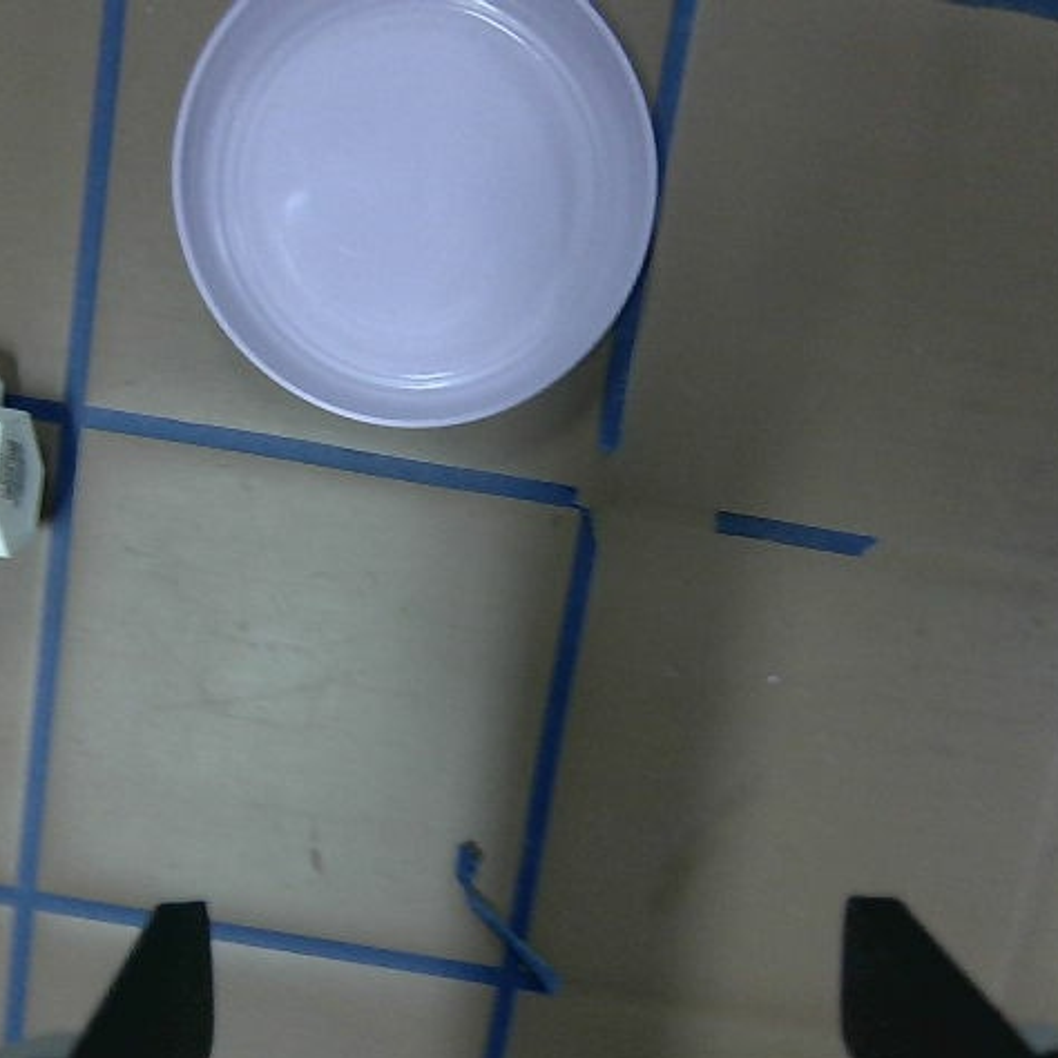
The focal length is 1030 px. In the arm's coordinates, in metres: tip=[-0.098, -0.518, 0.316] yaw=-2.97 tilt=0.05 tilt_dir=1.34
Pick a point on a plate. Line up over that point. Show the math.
Plate: at (414, 179)
Spot straight below the gripper: (493, 557)
Offset right in the image ≈ -0.034 m
Offset up in the image ≈ 0.167 m
Image right, in the arm's axes = (cos(yaw), sin(yaw)) = (cos(-2.97), sin(-2.97)) = (-0.985, -0.171)
Image up, in the arm's axes = (-sin(yaw), cos(yaw)) = (0.171, -0.985)
Move = offset right * image right + offset up * image up = -0.034 * (-0.985, -0.171) + 0.167 * (0.171, -0.985) = (0.062, -0.159) m
New position = tip + move = (-0.098, -0.518) + (0.062, -0.159) = (-0.036, -0.677) m
Length of the move = sqrt(0.062^2 + (-0.159)^2) = 0.171 m
Lined up before moving (within 0.02 m)? 0.171 >= 0.02, so no
